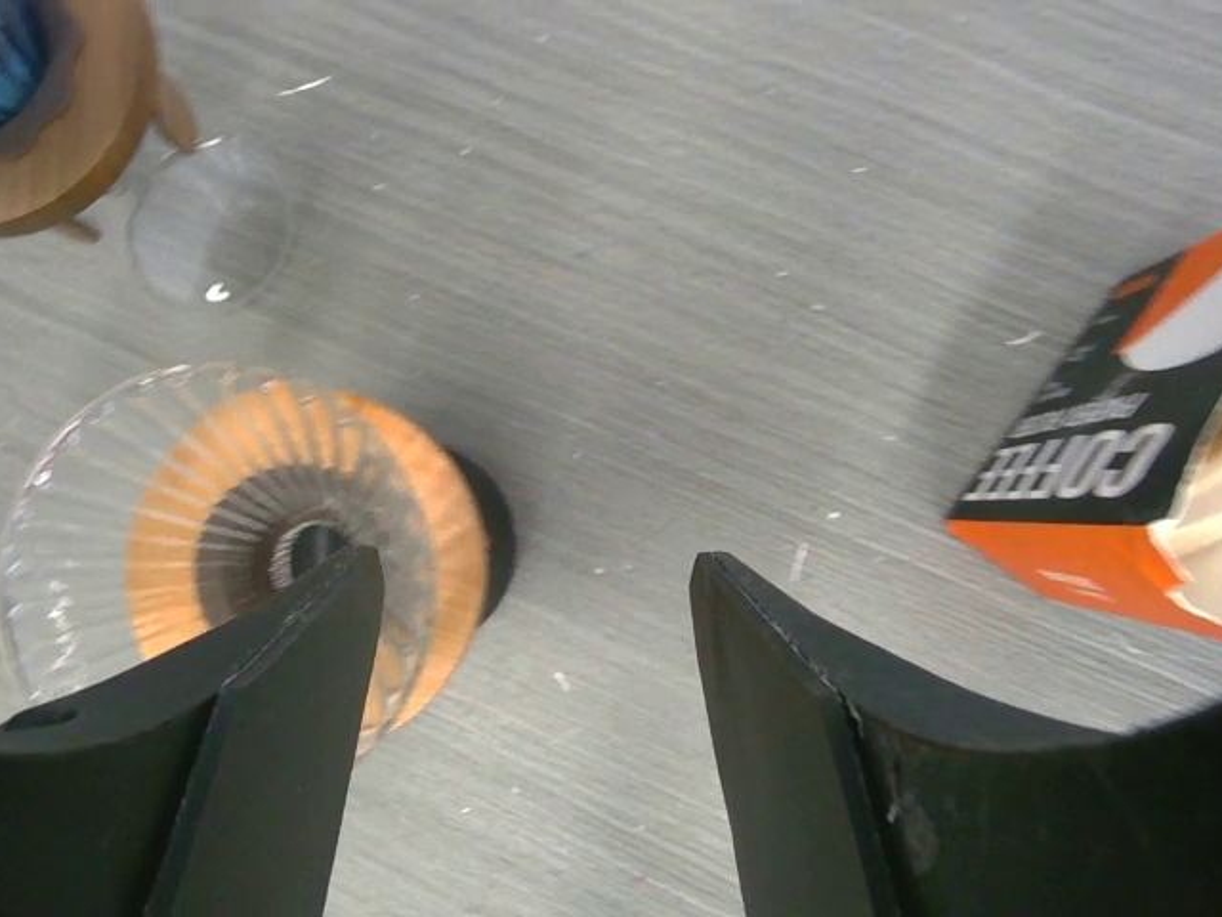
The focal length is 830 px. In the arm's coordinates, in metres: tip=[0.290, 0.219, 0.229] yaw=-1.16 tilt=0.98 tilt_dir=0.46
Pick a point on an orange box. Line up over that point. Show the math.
Orange box: pixel (1161, 497)
Where the gripper would land: (573, 563)
Error right in the picture ≈ 0.166 m
Error up in the picture ≈ 0.018 m
Picture right, in the arm's axes = (cos(yaw), sin(yaw)) = (cos(-1.16), sin(-1.16)) = (0.399, -0.917)
Picture up, in the arm's axes = (-sin(yaw), cos(yaw)) = (0.917, 0.399)
Move = error right * picture right + error up * picture up = 0.166 * (0.399, -0.917) + 0.018 * (0.917, 0.399) = (0.083, -0.145) m
Goal = tip + move = (0.290, 0.219) + (0.083, -0.145) = (0.373, 0.074) m
Distance to move = sqrt(0.083^2 + (-0.145)^2) = 0.167 m
Lined up before moving (within 0.02 m)? 0.167 >= 0.02, so no
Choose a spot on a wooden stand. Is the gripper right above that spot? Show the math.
Wooden stand: pixel (8, 195)
Where the gripper would land: (573, 563)
Error right in the picture ≈ -0.157 m
Error up in the picture ≈ 0.106 m
Picture right, in the arm's axes = (cos(yaw), sin(yaw)) = (cos(-1.16), sin(-1.16)) = (0.399, -0.917)
Picture up, in the arm's axes = (-sin(yaw), cos(yaw)) = (0.917, 0.399)
Move = error right * picture right + error up * picture up = -0.157 * (0.399, -0.917) + 0.106 * (0.917, 0.399) = (0.035, 0.186) m
Goal = tip + move = (0.290, 0.219) + (0.035, 0.186) = (0.325, 0.405) m
Distance to move = sqrt(0.035^2 + 0.186^2) = 0.189 m
Lined up (within 0.02 m)? 0.189 >= 0.02, so no
